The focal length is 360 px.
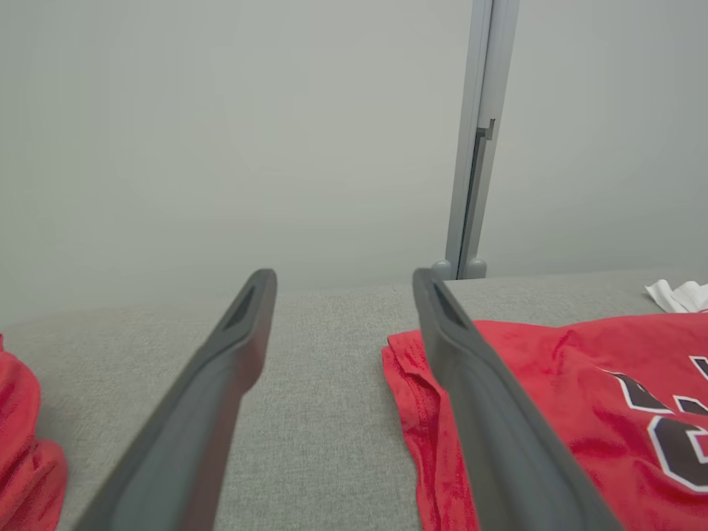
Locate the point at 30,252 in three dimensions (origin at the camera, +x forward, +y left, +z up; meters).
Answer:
(0.640, 0.588, 0.023)

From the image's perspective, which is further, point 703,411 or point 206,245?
point 206,245

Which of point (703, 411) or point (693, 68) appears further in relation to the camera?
point (693, 68)

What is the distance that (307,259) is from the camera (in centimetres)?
68.9

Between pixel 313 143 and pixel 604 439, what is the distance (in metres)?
0.53

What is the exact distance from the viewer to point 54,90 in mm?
520

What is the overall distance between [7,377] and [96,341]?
125 mm

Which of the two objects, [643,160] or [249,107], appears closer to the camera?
[249,107]

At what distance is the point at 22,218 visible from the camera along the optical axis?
61.0 cm

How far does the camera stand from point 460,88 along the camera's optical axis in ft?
1.84

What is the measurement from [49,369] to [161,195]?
37.9 cm

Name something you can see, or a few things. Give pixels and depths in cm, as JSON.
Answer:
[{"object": "garment", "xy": [585, 383], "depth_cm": 22.1}]

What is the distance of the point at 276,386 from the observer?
0.27m

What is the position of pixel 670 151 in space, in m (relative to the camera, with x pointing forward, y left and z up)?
(0.629, -0.574, 0.207)

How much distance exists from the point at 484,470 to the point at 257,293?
0.06m

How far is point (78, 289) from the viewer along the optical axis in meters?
0.68

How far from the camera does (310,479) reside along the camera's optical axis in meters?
0.21

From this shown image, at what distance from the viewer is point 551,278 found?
16.01 inches
